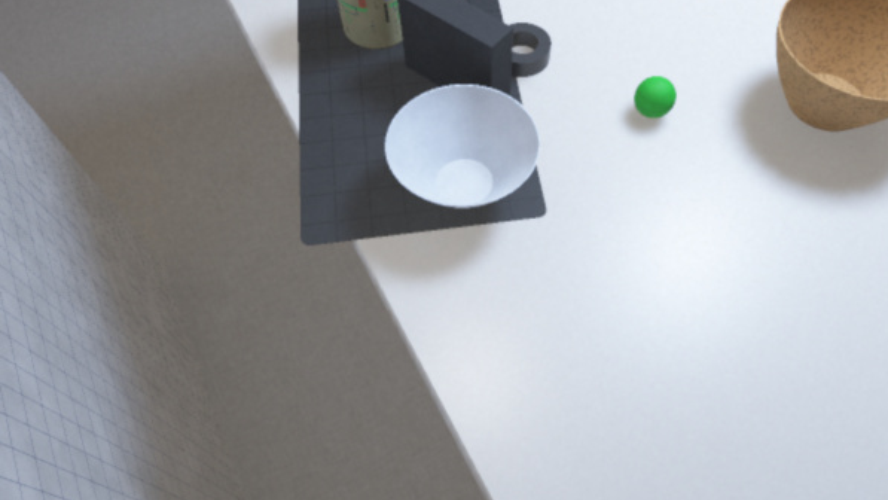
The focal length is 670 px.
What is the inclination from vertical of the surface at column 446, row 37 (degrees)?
0 degrees
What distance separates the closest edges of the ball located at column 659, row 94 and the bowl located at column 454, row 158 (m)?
0.12m
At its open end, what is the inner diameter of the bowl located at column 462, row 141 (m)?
0.13m
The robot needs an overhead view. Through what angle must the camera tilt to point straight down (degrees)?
31 degrees
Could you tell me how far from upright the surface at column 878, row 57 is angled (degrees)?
30 degrees
